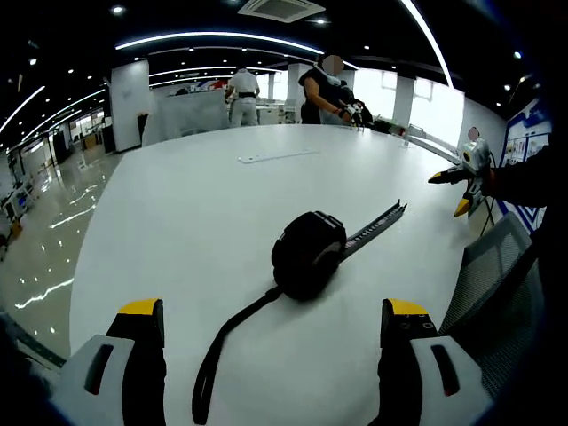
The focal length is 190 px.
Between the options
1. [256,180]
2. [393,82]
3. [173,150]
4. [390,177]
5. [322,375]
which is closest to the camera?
[322,375]

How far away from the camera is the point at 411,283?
0.213 metres

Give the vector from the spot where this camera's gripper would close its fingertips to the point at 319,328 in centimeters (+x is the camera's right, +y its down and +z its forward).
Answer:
(3.9, 6.1, 5.6)

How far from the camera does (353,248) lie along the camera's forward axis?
0.263 m

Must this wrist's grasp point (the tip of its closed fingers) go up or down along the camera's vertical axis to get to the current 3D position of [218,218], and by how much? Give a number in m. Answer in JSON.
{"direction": "up", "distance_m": 0.055}

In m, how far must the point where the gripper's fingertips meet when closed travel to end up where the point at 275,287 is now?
0.095

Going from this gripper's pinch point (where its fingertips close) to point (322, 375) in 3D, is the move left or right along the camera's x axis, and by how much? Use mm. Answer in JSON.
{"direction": "right", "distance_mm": 38}

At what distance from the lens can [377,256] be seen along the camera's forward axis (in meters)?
0.259

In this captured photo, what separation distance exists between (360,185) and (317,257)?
36.5 centimetres

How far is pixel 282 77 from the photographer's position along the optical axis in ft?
16.979

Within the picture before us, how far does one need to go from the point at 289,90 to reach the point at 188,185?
6216mm

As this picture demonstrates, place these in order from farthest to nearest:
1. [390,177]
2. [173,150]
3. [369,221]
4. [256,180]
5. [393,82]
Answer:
[393,82] → [173,150] → [390,177] → [256,180] → [369,221]

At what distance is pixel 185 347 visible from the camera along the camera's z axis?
139 mm

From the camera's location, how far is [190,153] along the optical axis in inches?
24.82

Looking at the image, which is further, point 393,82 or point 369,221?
point 393,82

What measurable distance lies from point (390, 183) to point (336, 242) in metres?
0.445

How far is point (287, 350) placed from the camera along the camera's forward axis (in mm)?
151

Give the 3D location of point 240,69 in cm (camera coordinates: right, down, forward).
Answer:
(-55.5, -210.7, 203.1)

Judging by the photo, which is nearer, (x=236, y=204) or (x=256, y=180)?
(x=236, y=204)

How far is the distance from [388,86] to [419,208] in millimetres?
5728

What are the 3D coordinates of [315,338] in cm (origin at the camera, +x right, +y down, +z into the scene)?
(3.8, 12.6, 16.2)

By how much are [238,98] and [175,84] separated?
14.821ft

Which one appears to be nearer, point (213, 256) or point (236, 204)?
point (213, 256)

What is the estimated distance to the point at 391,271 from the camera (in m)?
0.235

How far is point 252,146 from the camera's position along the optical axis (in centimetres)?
69.2

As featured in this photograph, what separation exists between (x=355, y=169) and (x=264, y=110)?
338.3 centimetres

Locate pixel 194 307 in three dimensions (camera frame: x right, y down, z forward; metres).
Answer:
(-0.096, 0.103, 0.180)
